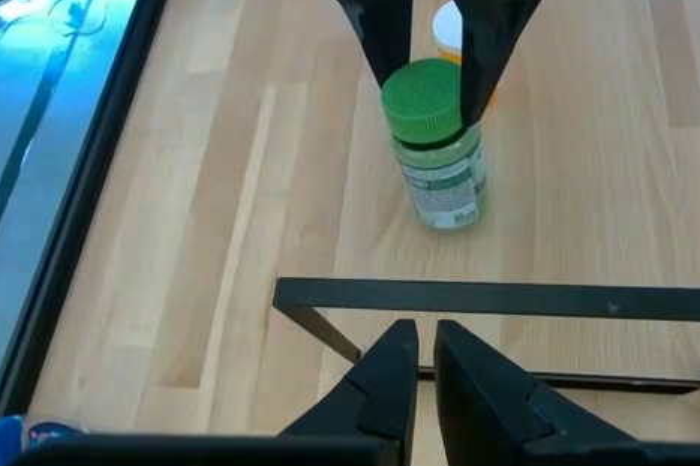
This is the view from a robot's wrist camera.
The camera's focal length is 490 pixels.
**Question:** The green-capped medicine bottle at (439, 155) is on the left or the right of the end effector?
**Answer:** right

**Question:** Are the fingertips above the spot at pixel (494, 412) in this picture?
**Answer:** yes

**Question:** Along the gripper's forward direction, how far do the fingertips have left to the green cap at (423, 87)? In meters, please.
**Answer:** about 0.155 m

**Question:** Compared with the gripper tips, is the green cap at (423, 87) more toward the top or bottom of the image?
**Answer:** top

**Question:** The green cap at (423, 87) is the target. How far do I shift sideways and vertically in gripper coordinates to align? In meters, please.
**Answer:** right 0.009 m, up 0.053 m

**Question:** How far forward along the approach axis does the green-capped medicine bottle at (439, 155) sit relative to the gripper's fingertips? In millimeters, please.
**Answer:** about 156 mm

